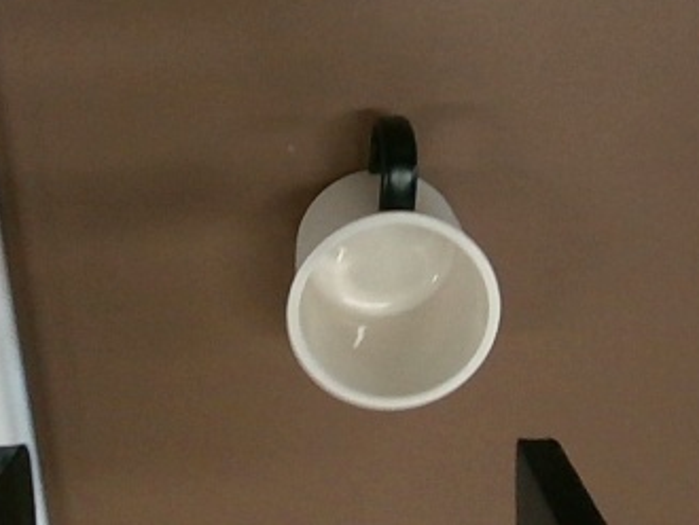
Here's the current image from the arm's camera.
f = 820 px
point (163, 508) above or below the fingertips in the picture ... Below
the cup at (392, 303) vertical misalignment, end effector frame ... Down: 5 centimetres
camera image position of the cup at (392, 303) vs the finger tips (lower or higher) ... Higher
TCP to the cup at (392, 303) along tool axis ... 28 centimetres
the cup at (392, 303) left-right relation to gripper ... Right
